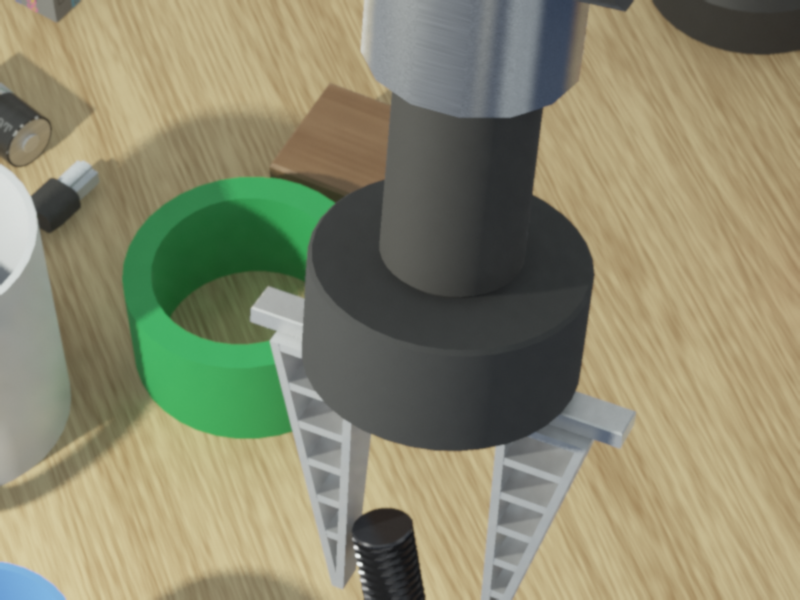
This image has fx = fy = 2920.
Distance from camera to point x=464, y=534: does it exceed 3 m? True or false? False.
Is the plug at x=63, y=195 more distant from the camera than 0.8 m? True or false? True.
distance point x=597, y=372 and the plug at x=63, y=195 About 0.24 m.
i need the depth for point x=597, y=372 About 1.20 m.
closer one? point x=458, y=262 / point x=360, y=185 Point x=458, y=262.
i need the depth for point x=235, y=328 About 1.22 m.
